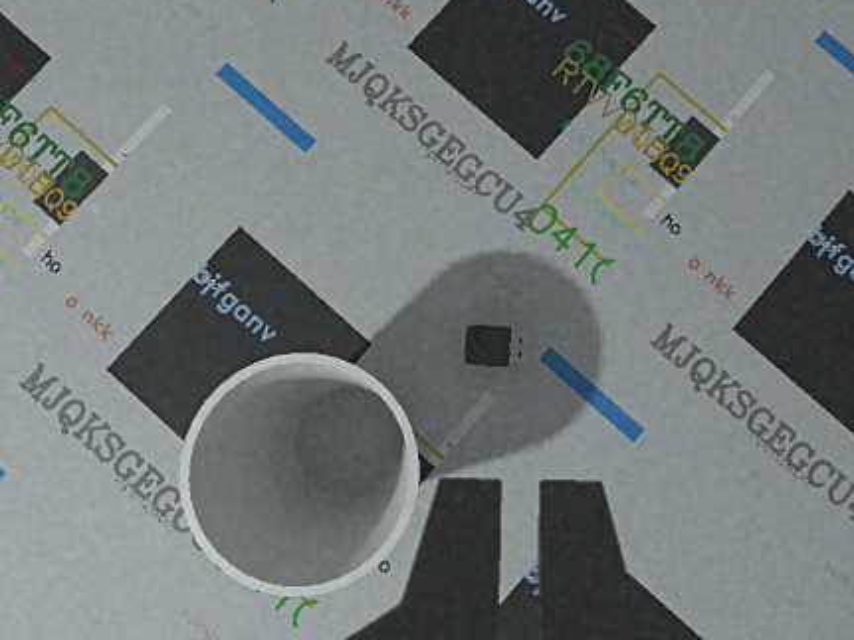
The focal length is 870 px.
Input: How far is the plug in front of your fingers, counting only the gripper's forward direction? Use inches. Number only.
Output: 10.0
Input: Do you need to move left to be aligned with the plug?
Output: yep
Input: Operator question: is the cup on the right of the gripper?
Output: nope
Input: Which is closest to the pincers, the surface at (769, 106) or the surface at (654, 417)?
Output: surface at (654, 417)
